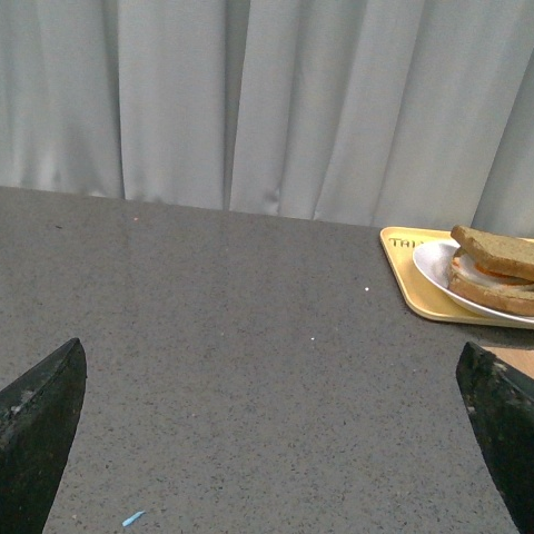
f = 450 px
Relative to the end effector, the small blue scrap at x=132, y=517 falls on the left.
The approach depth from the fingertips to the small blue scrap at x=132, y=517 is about 10.5 cm.
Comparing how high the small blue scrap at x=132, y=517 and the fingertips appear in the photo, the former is lower.
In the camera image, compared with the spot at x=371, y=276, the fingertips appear lower.
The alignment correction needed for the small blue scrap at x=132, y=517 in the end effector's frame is 7.7 cm left and 24.0 cm down.
